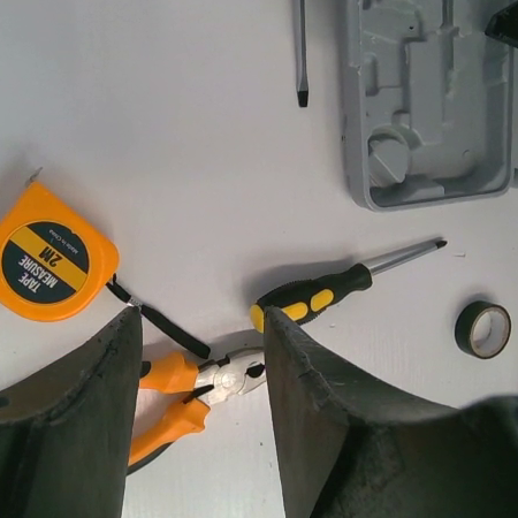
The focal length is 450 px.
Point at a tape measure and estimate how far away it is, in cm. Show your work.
Location: (47, 263)
Edges: (0, 223), (89, 301)
Size in pixels = sqrt((89 - 0)^2 + (301 - 223)^2) = 118 px
Real size ≈ 5.6 cm
Depth = focal length * real size / size in pixels = 450 * 5.6 / 118 = 21.4 cm
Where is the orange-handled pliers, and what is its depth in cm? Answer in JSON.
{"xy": [213, 382], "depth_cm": 25.9}
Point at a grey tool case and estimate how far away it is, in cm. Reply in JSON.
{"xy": [456, 117], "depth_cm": 29.1}
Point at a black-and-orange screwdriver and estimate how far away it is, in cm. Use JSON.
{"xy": [303, 299], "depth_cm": 26.1}
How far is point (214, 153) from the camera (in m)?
0.256
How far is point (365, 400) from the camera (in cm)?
7.4
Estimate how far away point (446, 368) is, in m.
0.334
